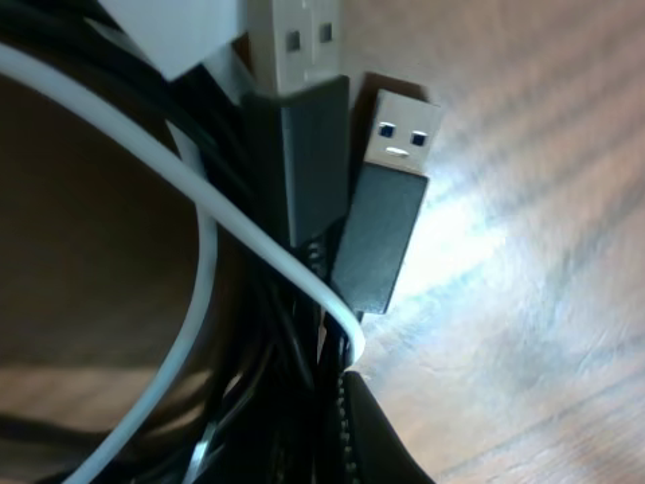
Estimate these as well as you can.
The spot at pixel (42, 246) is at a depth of 7.6 cm.
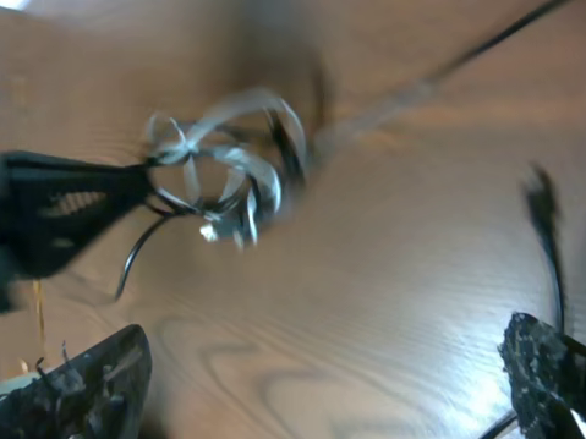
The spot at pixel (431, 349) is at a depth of 25.0 cm.
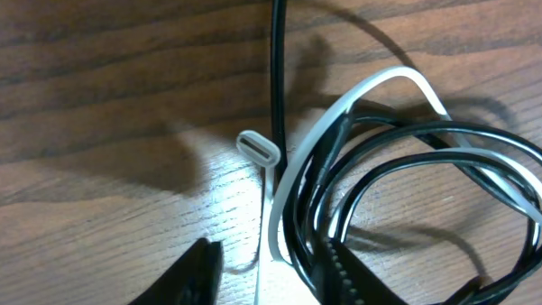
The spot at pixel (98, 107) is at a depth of 9.4 cm.
